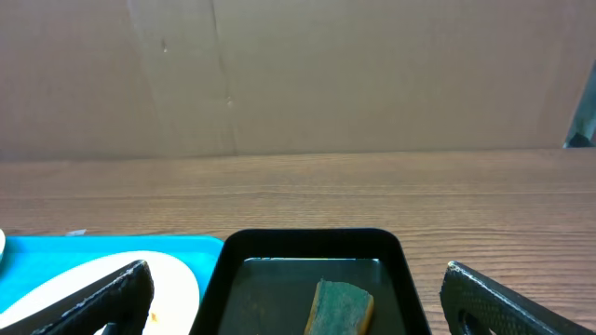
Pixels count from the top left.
camera depth of pixel (241,181): 0.541 meters
depth to pixel (82,141): 0.659 meters
pixel (44,295) camera distance: 0.297 meters
